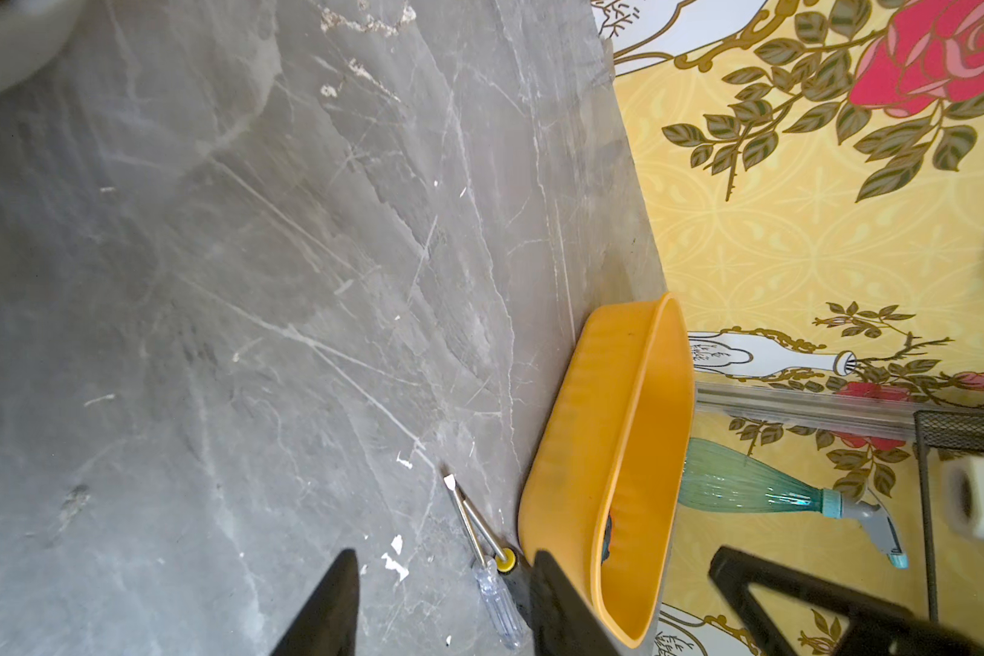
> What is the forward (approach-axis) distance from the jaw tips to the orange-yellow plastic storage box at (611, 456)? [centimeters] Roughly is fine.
About 14 cm, forward only.
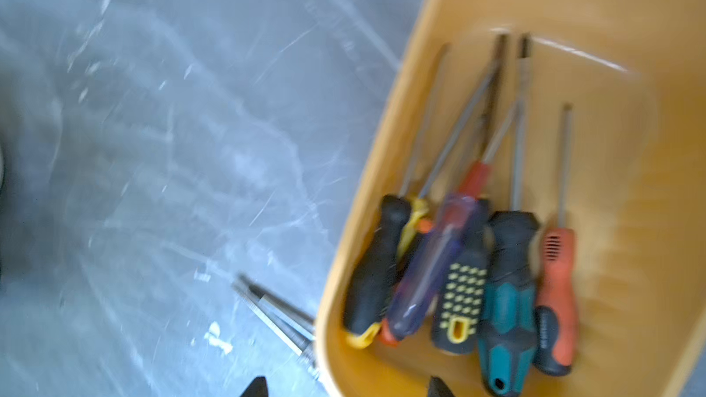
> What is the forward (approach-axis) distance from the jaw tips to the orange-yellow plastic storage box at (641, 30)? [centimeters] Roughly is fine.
About 12 cm, forward only.
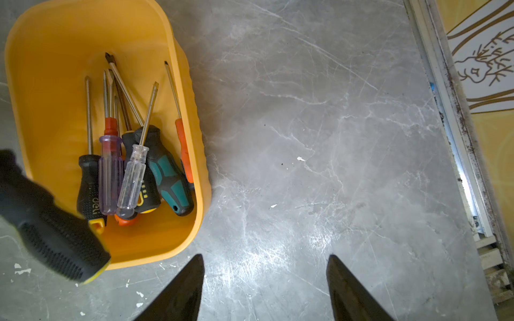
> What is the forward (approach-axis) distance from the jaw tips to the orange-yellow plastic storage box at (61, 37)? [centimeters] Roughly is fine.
About 16 cm, forward only.
